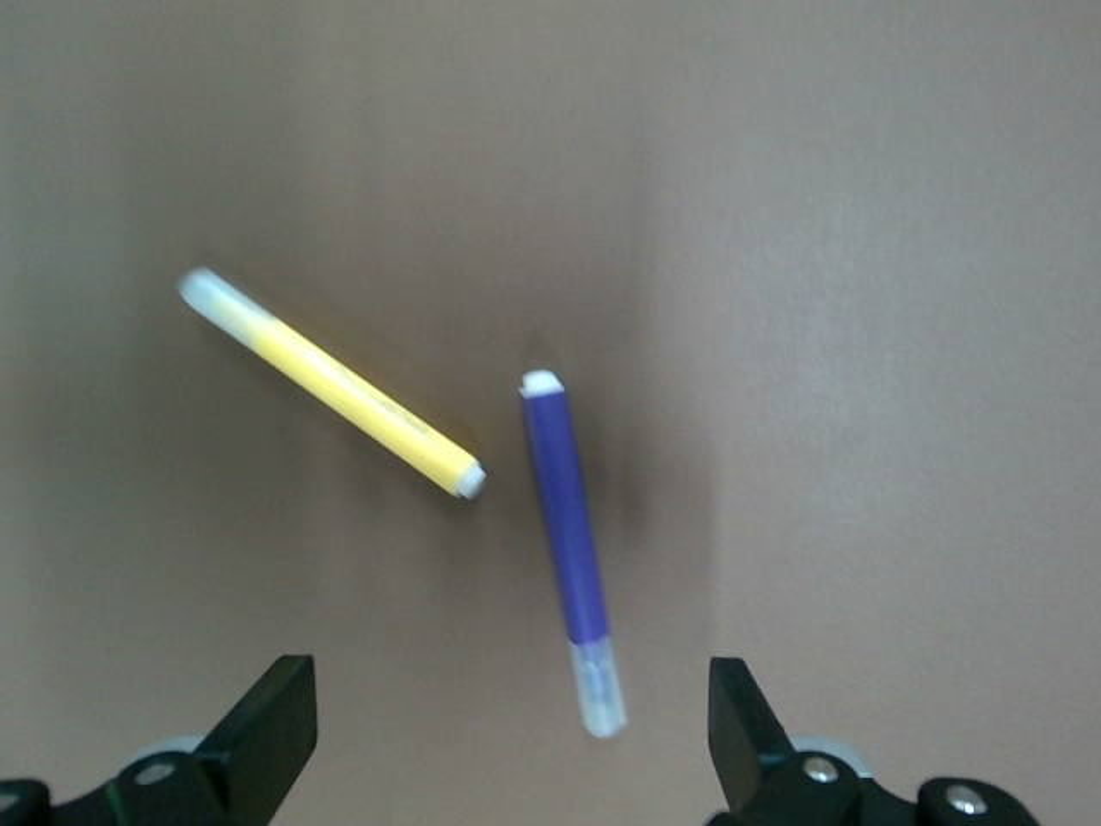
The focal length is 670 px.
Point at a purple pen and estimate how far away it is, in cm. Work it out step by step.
Location: (566, 537)
Edges: (539, 371), (606, 736)
Size in pixels = sqrt((606 - 539)^2 + (736 - 371)^2) = 371 px
True size: about 13.8 cm
Depth = focal length * true size / size in pixels = 670 * 13.8 / 371 = 24.9 cm
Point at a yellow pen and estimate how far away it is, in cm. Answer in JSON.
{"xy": [332, 382], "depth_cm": 24.2}
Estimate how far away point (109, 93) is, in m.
0.254
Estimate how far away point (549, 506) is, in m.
0.238
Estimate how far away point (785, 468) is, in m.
0.228
